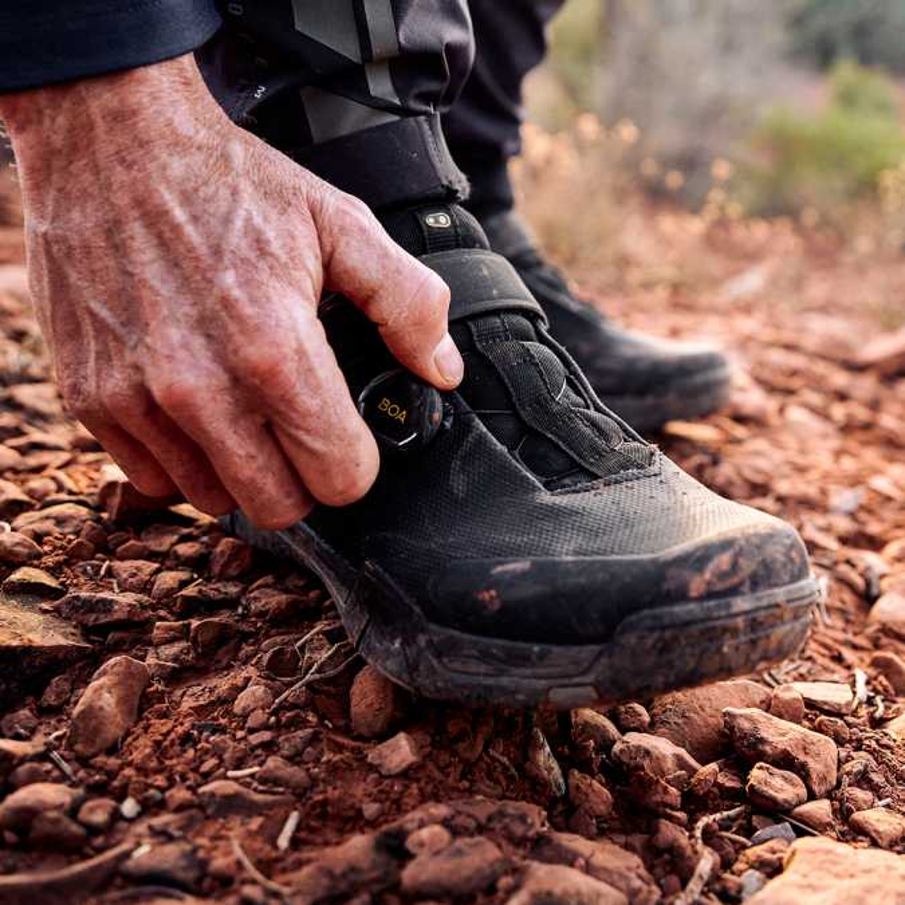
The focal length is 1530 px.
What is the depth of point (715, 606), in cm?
49.1
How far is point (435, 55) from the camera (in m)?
0.57
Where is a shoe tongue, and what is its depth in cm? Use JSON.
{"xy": [522, 372], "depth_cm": 56.1}
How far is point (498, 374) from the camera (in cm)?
55.9
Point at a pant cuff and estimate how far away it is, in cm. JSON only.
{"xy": [389, 164], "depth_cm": 56.6}
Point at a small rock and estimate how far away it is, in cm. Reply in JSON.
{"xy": [704, 715], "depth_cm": 56.2}
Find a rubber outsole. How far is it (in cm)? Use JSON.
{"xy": [550, 665], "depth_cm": 49.8}
